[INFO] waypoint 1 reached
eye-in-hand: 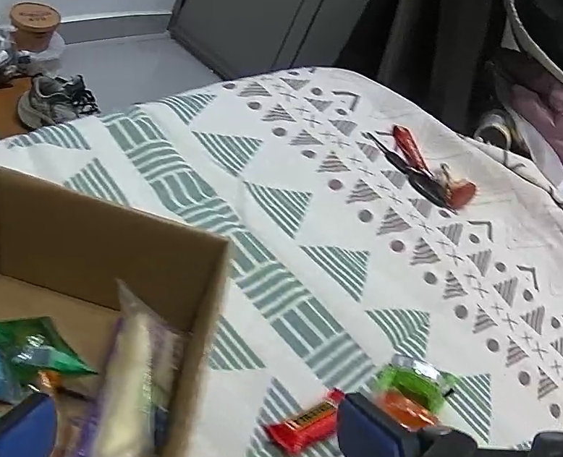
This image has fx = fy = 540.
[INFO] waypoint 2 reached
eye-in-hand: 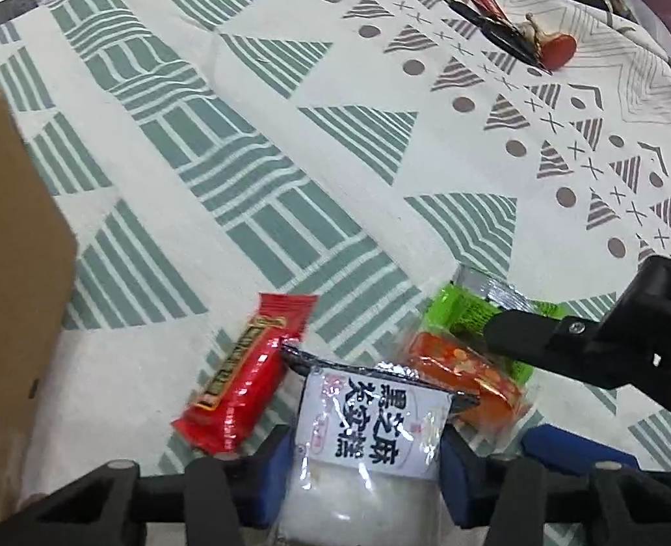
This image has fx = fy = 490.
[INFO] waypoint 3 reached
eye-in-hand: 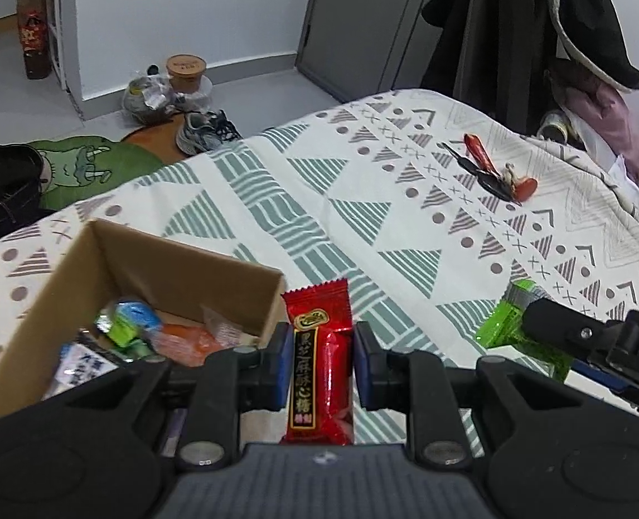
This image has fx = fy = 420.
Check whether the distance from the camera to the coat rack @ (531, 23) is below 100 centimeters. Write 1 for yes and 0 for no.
1
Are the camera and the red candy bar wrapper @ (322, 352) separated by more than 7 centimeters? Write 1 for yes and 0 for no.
1
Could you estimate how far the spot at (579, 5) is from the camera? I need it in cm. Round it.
54
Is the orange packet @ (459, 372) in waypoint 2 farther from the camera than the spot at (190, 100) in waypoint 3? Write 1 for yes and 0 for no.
0
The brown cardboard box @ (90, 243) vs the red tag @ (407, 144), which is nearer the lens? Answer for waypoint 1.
brown cardboard box
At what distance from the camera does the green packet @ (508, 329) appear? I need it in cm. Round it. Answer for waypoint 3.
17
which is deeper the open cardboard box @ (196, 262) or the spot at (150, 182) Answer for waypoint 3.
spot at (150, 182)
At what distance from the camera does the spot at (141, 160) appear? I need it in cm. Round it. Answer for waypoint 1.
47
